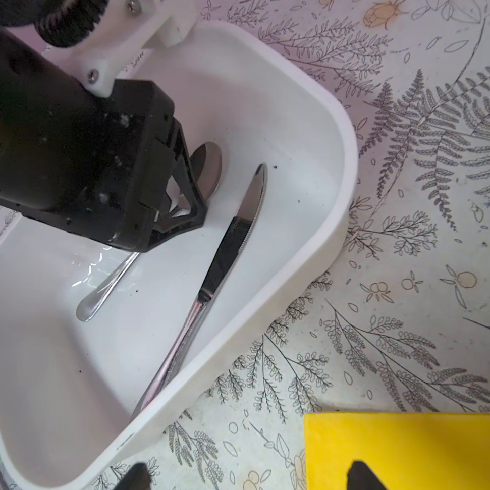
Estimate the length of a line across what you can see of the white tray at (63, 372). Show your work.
True size ≈ 24.1 cm
Opposite edges: (1, 457), (305, 75)
Apparent size = √((305 - 1)² + (457 - 75)²) = 488 px
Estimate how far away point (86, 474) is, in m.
0.162
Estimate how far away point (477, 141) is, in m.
0.185
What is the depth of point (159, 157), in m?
0.146
